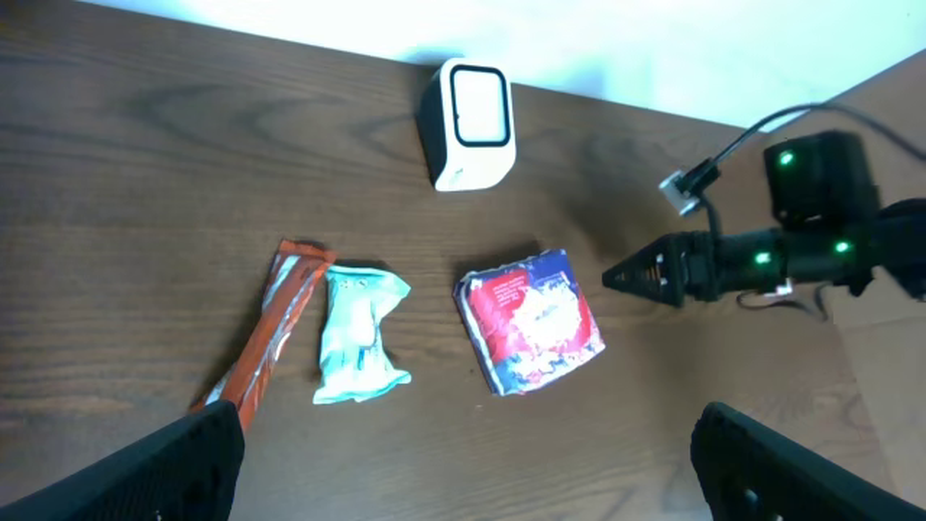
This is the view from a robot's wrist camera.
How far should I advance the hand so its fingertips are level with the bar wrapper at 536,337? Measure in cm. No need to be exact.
31 cm
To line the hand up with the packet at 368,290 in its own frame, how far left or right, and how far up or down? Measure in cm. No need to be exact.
9 cm left, then 14 cm down
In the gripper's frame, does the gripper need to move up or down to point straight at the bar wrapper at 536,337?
down
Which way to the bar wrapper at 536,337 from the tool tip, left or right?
right
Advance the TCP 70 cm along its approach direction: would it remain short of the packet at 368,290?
nope
